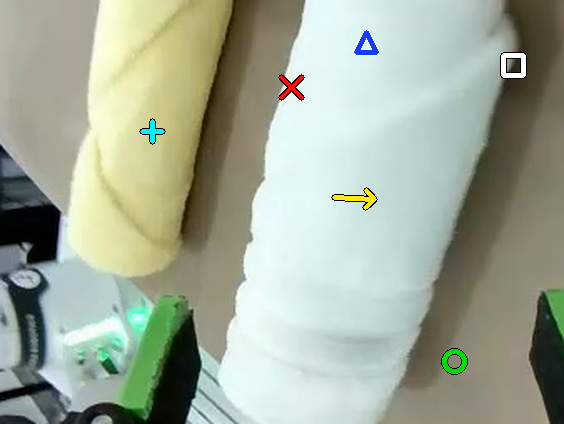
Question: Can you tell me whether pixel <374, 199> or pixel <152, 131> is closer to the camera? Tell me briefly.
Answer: Going with pixel <374, 199>.

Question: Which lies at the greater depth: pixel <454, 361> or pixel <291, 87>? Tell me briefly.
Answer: My answer is pixel <454, 361>.

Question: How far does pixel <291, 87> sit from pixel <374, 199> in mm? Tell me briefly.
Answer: Approximately 55 mm.

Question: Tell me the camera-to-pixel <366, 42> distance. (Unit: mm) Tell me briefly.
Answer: Estimated at 206 mm.

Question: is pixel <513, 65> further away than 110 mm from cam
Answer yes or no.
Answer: yes

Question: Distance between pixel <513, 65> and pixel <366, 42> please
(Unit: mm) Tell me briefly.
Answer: ~74 mm

